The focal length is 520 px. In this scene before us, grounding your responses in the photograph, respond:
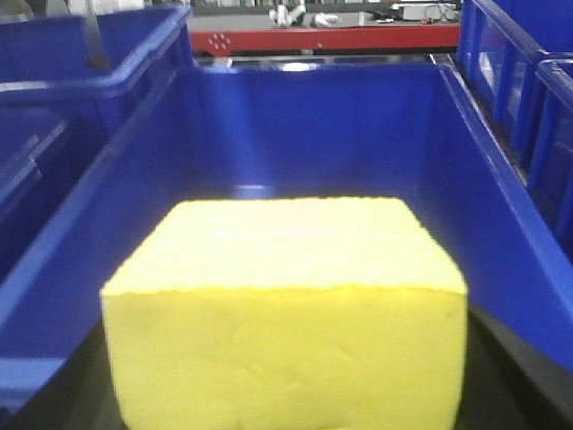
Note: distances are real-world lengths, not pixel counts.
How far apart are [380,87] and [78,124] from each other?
0.361 m

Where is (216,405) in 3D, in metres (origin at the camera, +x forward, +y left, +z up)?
(0.080, 0.011, -0.029)

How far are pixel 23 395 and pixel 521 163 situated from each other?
655 mm

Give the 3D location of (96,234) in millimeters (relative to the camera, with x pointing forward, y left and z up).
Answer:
(420, 153, -16)

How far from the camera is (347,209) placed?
102 millimetres

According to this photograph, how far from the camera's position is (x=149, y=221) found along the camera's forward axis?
534 mm

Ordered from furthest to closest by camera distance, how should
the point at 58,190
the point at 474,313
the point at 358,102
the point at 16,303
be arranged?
the point at 358,102 > the point at 58,190 > the point at 16,303 > the point at 474,313

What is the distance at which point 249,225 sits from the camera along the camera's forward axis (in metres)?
0.095

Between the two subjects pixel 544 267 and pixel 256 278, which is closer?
pixel 256 278

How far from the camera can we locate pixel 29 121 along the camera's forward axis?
0.556m

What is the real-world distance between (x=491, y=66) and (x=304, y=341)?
2.965ft

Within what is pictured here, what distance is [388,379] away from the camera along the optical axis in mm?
79

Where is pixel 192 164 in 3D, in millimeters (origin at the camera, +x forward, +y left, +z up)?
(685, 125, 67)

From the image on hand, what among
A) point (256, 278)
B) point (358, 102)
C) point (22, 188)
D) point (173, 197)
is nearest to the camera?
point (256, 278)

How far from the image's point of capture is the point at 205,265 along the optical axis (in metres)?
0.079

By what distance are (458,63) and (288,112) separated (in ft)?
1.619

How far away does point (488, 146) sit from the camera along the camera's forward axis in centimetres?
45.8

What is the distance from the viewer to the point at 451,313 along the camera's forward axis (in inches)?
2.99

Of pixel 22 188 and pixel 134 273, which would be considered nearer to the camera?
pixel 134 273

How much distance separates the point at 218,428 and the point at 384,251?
3.8cm

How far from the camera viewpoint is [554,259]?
13.01 inches

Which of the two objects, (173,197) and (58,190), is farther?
(173,197)

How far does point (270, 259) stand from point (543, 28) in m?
1.158
